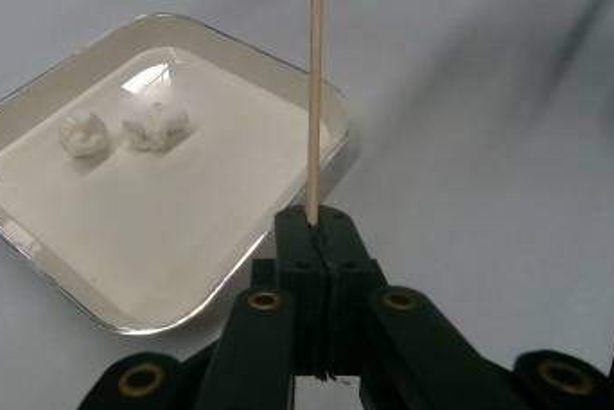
**Question:** Could you tell me whether the shallow white tray would fit into a gap 360 mm wide? Write 1 for yes and 0 for no.
**Answer:** 1

**Question:** What distance is the thin wooden stick from the camera at in millimeters? Reply in plain English.
**Answer:** Looks like 99 mm.

**Question:** what is distance of the shallow white tray to the camera
I need it in millimeters. Reply in plain English.
**Answer:** Around 175 mm.

**Question:** how far away is the shallow white tray at 135,223 from the thin wooden stick at 309,216
I need it in millimeters. Reply in plain English.
**Answer:** roughly 103 mm

